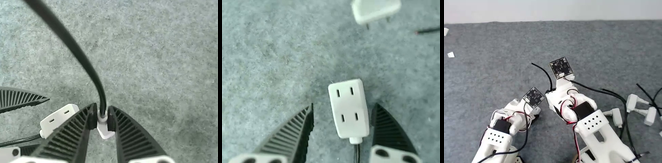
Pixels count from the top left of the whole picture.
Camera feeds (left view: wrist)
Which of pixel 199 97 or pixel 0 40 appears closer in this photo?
pixel 199 97

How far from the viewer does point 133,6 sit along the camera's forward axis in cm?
26.9

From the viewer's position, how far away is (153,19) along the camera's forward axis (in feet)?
0.844

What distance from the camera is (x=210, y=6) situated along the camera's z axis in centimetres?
25.4

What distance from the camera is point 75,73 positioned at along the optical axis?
9.71 inches

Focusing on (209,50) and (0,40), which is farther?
(0,40)

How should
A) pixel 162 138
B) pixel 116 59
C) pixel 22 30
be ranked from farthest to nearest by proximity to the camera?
pixel 22 30 > pixel 116 59 > pixel 162 138

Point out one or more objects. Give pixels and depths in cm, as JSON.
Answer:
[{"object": "white plug", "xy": [104, 130], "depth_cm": 14.0}]

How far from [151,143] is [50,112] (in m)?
0.176

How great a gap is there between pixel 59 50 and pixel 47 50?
20mm

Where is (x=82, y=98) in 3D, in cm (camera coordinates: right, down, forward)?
(-3.8, 2.4, 23.4)

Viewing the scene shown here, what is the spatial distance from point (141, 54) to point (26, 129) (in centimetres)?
19.1

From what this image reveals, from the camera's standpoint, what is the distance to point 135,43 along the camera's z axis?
248 mm

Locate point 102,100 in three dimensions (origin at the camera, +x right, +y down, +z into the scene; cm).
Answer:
(-0.5, 1.5, 12.5)

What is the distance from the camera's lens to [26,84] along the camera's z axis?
0.811ft

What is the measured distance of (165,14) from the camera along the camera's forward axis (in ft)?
0.846

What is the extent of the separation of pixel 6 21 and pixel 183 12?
305 millimetres

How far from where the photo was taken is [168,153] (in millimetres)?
201
